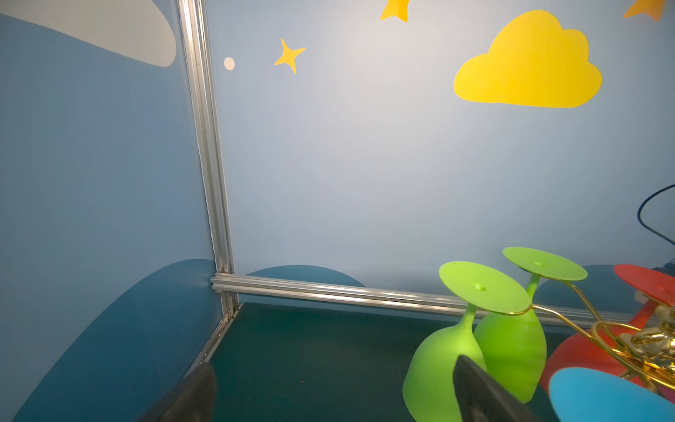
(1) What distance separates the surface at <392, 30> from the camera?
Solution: Maybe 411 mm.
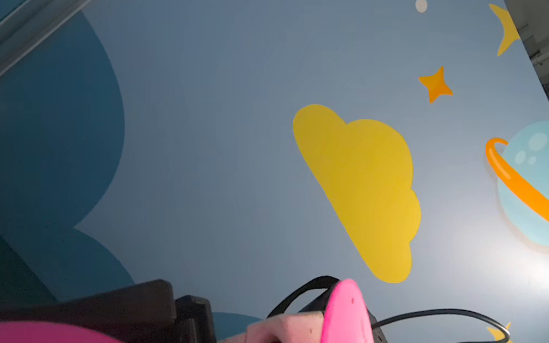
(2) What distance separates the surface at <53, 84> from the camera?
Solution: Maybe 752 mm.
